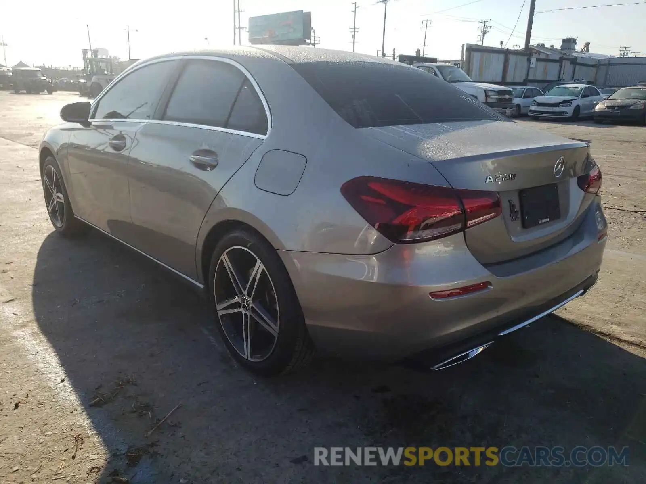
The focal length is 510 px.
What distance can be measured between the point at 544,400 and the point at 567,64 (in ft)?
160

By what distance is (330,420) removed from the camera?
7.71 ft

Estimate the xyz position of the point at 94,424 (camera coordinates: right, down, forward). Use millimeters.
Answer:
(-1029, 820, 2273)

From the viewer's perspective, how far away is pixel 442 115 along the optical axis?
2.66 metres

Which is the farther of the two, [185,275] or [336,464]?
[185,275]

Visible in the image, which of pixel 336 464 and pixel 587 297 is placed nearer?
pixel 336 464

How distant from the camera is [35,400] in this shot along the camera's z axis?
96.0 inches

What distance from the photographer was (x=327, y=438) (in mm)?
2227

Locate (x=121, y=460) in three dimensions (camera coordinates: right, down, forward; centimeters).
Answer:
(-83, 90, 207)

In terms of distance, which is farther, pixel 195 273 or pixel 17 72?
pixel 17 72

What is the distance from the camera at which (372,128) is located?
2238 mm

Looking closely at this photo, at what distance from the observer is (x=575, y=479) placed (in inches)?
79.4

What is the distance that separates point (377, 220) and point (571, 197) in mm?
1157

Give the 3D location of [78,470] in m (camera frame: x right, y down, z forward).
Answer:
(-0.98, 0.91, 2.01)

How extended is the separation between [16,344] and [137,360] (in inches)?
30.1

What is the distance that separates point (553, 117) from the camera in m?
21.7

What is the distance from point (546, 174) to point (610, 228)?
370 cm

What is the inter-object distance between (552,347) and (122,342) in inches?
100.0

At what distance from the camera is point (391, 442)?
7.23 feet

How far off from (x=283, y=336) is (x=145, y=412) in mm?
738

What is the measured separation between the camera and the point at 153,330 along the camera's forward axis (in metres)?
3.14

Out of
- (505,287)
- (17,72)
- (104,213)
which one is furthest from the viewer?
(17,72)

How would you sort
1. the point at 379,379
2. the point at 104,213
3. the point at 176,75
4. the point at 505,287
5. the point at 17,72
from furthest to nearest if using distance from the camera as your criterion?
the point at 17,72 → the point at 104,213 → the point at 176,75 → the point at 379,379 → the point at 505,287
